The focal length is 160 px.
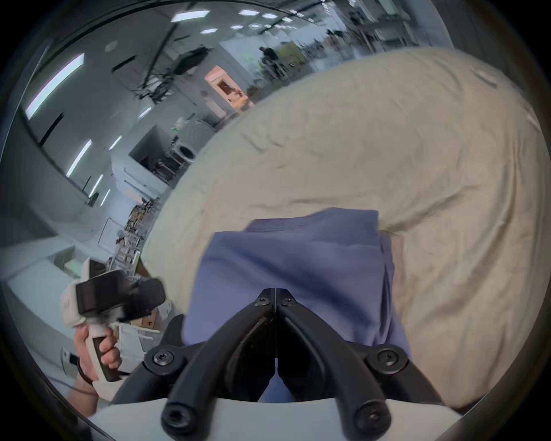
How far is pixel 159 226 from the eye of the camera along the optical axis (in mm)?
752

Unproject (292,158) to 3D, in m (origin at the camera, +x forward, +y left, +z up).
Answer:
(0.271, -0.029, 0.109)

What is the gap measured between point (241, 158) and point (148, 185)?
7.38 m

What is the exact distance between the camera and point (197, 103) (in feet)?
18.70

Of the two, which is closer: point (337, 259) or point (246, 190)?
point (337, 259)

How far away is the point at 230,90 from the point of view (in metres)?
5.61

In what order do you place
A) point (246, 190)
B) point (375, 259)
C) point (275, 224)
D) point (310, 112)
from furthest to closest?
point (310, 112) > point (246, 190) > point (275, 224) > point (375, 259)

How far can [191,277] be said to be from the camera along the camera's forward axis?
10.75 inches

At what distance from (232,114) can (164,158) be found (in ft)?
11.47

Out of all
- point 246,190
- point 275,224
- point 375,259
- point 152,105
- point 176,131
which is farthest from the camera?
point 152,105

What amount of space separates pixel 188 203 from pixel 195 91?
8323 millimetres

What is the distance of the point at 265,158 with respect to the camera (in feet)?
1.08

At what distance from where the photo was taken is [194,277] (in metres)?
0.27

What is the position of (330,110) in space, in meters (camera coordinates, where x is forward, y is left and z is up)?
(0.291, -0.120, 0.240)

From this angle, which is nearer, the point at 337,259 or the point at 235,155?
the point at 337,259

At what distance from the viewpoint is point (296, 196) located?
0.22m

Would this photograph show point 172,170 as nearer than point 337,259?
No

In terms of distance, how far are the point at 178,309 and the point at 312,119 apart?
48.7cm

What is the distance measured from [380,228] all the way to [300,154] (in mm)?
190

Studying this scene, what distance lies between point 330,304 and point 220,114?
8.51 metres

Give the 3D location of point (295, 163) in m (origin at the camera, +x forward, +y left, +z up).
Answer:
(0.257, -0.033, 0.094)

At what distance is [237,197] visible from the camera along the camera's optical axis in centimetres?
31.1

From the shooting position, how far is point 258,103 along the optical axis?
2.772 feet
